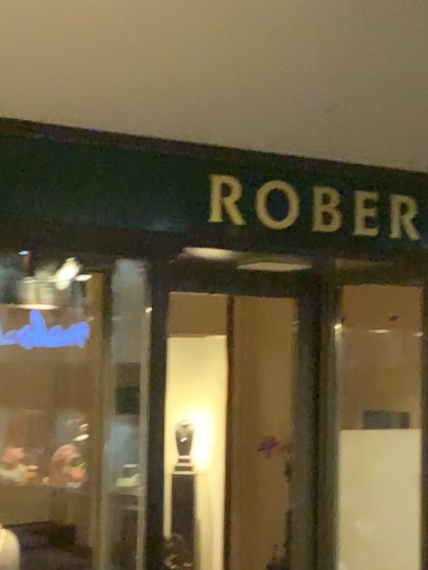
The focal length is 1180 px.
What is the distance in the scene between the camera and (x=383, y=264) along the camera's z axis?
492cm

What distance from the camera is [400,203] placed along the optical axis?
4.87m

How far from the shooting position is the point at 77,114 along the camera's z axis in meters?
4.25

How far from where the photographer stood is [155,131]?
4.40 metres

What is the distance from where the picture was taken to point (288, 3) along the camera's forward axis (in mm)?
4710

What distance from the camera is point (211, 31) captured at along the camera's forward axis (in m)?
4.53

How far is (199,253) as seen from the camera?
14.9ft

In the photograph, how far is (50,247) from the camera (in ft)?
14.0
